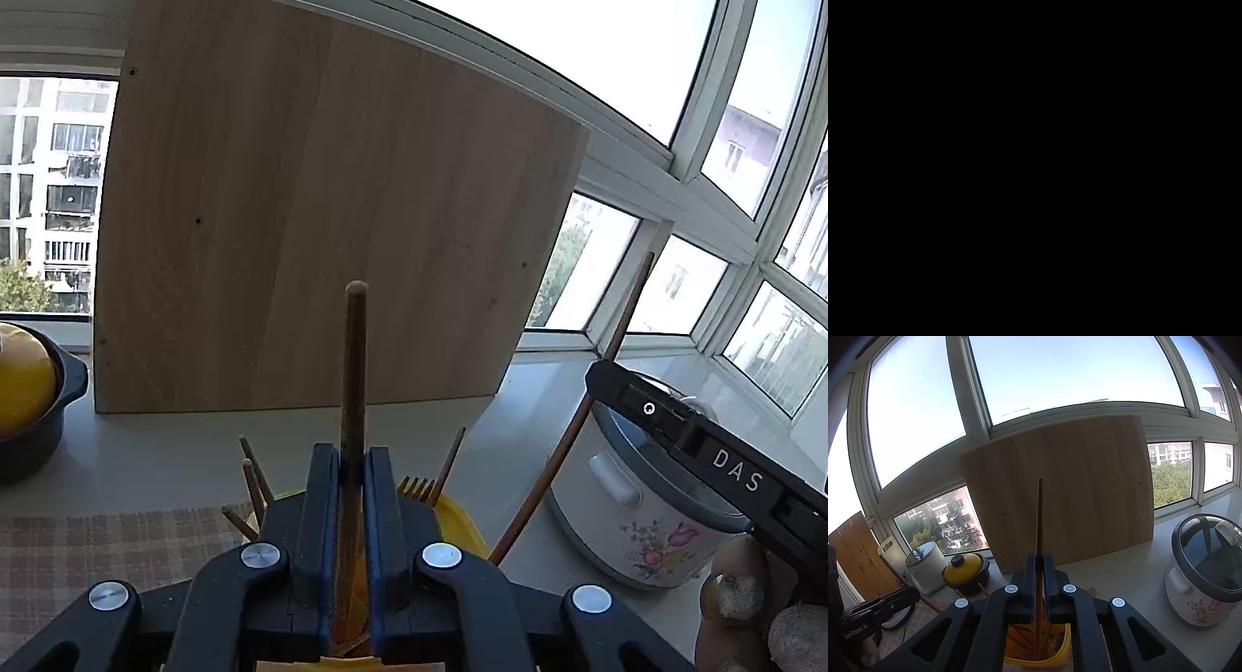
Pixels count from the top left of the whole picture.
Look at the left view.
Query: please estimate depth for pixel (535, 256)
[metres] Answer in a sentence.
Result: I'd say 0.639 meters.
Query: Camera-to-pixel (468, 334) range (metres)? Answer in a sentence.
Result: The depth is 0.639 meters.
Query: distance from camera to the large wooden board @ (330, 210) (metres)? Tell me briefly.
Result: Depth: 0.451 meters.
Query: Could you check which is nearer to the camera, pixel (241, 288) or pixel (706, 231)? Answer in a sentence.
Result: The nearer one is pixel (241, 288).
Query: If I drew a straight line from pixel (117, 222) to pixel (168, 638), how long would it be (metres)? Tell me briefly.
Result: Estimated: 0.384 meters.
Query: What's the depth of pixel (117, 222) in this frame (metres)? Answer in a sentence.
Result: I'd say 0.346 meters.
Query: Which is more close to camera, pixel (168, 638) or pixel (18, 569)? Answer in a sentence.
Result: Pretty sure it's pixel (168, 638).
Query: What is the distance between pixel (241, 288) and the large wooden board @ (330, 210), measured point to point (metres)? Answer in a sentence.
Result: They're about 0.114 meters apart.
